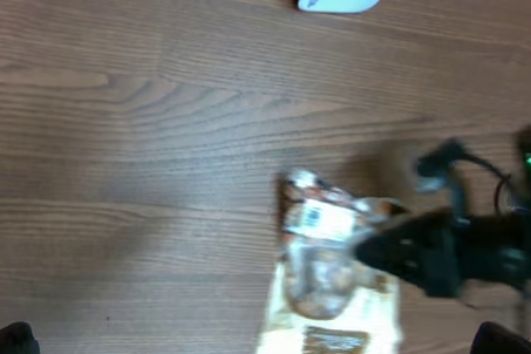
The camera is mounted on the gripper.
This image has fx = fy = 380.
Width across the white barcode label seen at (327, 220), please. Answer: 3.7 cm
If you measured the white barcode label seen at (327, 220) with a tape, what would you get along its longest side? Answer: 6.0 cm
